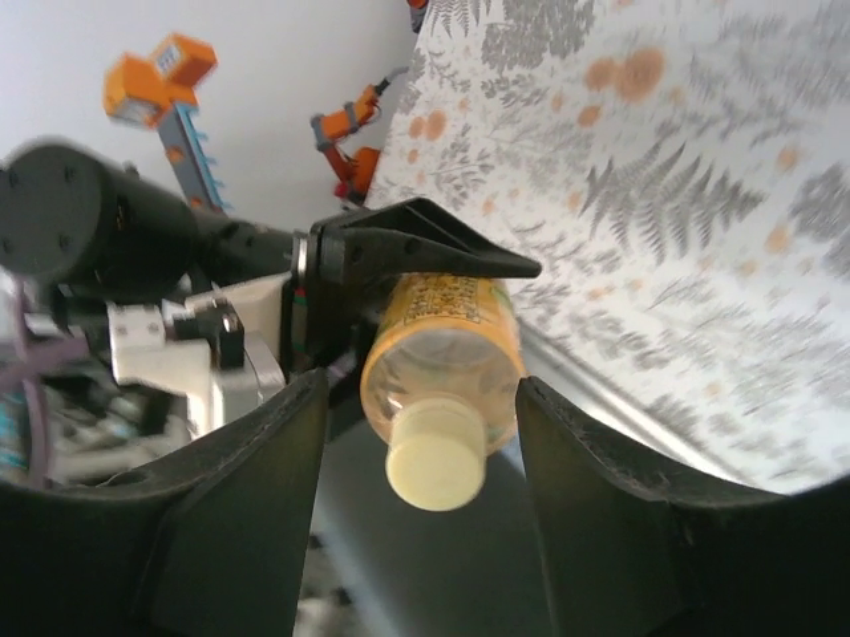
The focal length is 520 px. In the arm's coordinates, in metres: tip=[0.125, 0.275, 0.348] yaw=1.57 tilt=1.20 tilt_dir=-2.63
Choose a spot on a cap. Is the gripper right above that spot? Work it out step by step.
Cap: at (438, 438)
Where the gripper would land: (808, 369)
Error right in the picture ≈ 0.001 m
Error up in the picture ≈ -0.016 m
Picture right, in the arm's axes = (cos(yaw), sin(yaw)) = (cos(1.57), sin(1.57)) = (0.001, 1.000)
Picture up, in the arm's axes = (-sin(yaw), cos(yaw)) = (-1.000, 0.001)
Move = error right × picture right + error up × picture up = 0.001 × (0.001, 1.000) + (-0.016) × (-1.000, 0.001) = (0.016, 0.001) m
Goal = tip + move = (0.125, 0.275) + (0.016, 0.001) = (0.141, 0.276) m
Length of the move = √(0.016² + 0.001²) = 0.016 m
Lined up (within 0.02 m)? 0.016 < 0.02, so yes
